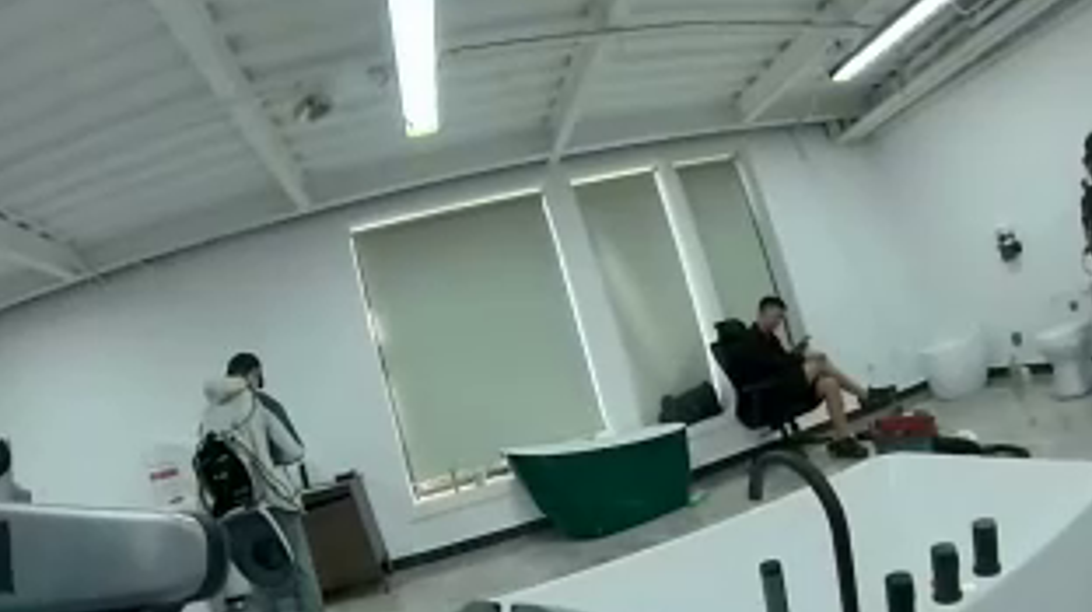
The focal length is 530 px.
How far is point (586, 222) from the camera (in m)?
4.15
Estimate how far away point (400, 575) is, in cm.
345.3
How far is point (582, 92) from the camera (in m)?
3.10
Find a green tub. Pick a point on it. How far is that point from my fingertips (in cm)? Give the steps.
Where the fingertips would meet: at (472, 593), depth ≈ 10.7 cm
Green tub: at (596, 484), depth ≈ 321.8 cm
Ahead = object depth − fingertip depth = 321.8 − 10.7 = 311.1 cm
Right of the fingertips ≈ 57.5 cm
Down from the fingertips ≈ 81.6 cm
Total distance = √(ahead² + right² + down²) = √(311.1² + 57.5² + 81.6²) = 326.7 cm
